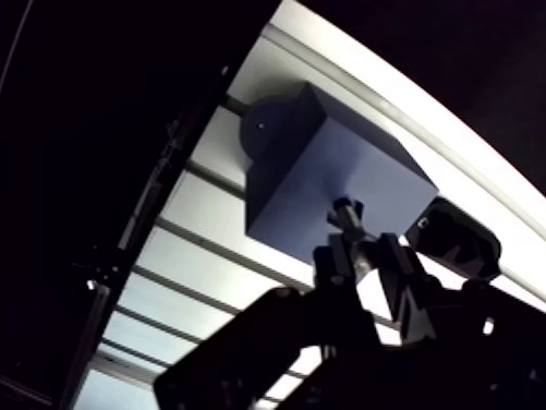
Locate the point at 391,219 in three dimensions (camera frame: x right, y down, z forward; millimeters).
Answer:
(63, 8, 216)

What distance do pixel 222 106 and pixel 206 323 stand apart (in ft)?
0.62

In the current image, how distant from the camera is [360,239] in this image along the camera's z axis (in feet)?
0.58

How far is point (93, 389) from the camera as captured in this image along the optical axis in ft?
1.22

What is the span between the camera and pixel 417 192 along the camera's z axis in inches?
8.19

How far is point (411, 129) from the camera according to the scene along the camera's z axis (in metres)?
0.27

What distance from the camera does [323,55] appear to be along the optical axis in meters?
0.24

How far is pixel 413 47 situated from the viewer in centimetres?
111.8

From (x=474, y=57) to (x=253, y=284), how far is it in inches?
45.58

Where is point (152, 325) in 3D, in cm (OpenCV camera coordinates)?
(-10.6, 10.5, 34.5)

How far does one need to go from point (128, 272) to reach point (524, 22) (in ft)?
4.44

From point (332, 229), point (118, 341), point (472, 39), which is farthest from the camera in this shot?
point (472, 39)

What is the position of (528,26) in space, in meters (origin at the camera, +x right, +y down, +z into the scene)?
(0.819, -0.583, 1.079)

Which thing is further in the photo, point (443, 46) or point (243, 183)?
point (443, 46)

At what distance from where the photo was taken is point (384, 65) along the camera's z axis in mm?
242

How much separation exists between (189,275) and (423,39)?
1083 mm

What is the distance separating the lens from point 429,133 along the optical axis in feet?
0.89

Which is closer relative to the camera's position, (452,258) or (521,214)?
(452,258)

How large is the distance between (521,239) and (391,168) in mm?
203

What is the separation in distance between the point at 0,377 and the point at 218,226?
2192mm

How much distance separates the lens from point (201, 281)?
0.32 m

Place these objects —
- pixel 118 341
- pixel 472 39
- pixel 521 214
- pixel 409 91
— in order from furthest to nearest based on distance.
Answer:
1. pixel 472 39
2. pixel 118 341
3. pixel 521 214
4. pixel 409 91
